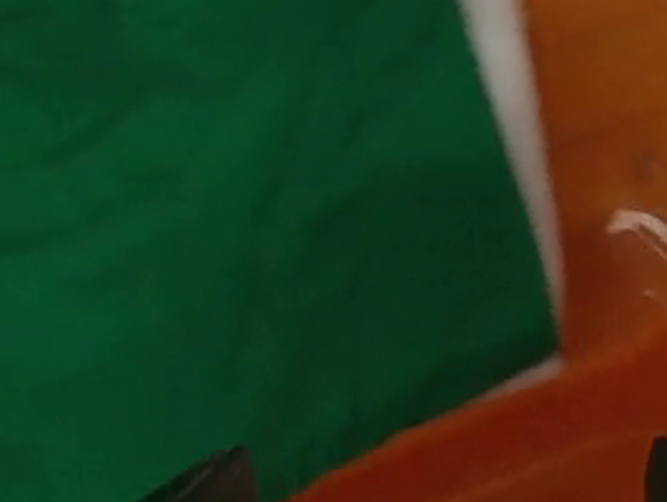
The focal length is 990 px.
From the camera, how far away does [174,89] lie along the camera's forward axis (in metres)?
0.262

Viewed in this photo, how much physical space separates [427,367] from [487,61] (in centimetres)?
8.9

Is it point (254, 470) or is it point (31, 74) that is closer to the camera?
point (31, 74)

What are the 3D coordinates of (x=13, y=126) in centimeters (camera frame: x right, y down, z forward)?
(-7.7, -2.9, 25.3)

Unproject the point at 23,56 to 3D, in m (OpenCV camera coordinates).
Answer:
(-0.073, -0.046, 0.252)

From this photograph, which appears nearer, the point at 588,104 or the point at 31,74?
the point at 31,74

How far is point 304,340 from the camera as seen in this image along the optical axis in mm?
275

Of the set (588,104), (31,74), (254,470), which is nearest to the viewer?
(31,74)

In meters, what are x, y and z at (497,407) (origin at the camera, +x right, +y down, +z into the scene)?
(0.053, 0.051, 0.312)

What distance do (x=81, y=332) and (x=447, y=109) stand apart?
0.115m

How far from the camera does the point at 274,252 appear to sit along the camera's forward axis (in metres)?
0.272

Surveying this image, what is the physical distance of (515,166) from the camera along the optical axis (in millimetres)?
284

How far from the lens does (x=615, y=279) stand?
0.325 metres

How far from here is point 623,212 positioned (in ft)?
1.055

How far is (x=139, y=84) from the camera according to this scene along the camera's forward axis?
26.0 centimetres

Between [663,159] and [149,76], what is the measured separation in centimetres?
16.6

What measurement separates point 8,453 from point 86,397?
0.077ft

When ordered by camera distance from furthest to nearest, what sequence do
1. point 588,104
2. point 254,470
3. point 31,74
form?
point 588,104, point 254,470, point 31,74

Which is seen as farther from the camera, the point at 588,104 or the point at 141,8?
the point at 588,104

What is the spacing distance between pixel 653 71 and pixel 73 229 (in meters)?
0.185

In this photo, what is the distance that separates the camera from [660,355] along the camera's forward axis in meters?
0.320

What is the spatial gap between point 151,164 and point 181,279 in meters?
0.031

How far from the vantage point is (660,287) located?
32.6cm
